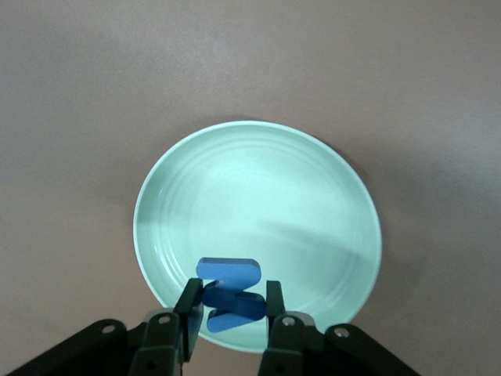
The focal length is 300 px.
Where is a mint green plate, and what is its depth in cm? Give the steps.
Pixel: (258, 191)
Edges: (137, 201), (380, 240)
Size in the image = √((380 - 137)² + (240 - 201)²) = 246 px
True size ≈ 19.3 cm
Distance = focal length × true size / size in the image = 300 × 19.3 / 246 = 23.5 cm
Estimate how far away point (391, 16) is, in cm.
21.1
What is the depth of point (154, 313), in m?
0.122
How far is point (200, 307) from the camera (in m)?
0.151
